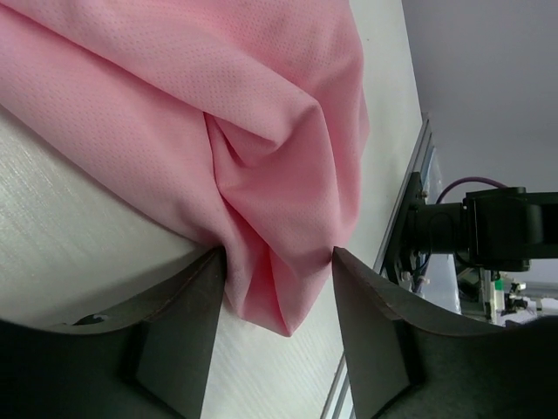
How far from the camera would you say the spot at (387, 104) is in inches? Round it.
16 inches.

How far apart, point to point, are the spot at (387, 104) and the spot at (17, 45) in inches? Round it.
My estimate is 15 inches.

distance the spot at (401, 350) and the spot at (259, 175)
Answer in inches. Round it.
roughly 4 inches

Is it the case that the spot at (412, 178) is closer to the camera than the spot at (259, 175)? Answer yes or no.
no

